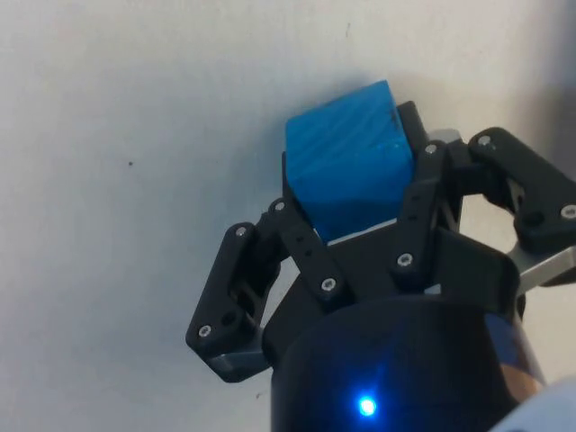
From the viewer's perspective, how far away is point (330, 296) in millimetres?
136

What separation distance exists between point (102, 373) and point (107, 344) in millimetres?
35

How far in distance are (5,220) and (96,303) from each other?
80 millimetres

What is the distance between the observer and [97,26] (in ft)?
0.812

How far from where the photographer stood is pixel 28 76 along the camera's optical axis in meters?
0.263

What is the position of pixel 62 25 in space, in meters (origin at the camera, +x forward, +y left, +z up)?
(0.247, 0.102, 0.090)

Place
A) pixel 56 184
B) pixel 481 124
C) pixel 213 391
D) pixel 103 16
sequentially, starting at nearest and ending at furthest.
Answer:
1. pixel 103 16
2. pixel 481 124
3. pixel 56 184
4. pixel 213 391

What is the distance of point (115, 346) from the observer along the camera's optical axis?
39.4cm

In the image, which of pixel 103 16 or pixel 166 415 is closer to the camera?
pixel 103 16

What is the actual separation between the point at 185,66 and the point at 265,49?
39 mm

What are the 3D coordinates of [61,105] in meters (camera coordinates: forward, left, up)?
(0.273, 0.113, 0.059)

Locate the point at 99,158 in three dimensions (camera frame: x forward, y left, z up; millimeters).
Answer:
(292, 101, 36)

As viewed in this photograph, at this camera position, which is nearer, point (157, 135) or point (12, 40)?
point (12, 40)

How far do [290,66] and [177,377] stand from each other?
0.263 m

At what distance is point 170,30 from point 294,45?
0.185 feet

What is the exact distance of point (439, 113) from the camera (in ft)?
0.898

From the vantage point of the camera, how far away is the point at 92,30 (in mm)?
249

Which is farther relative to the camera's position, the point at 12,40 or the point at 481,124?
the point at 481,124

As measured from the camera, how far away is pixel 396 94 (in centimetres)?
26.7

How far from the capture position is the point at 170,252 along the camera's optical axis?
33.6 centimetres

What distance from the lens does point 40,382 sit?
1.391ft

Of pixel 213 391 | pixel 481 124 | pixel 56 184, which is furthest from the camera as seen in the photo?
pixel 213 391

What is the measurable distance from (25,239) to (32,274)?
0.030 meters
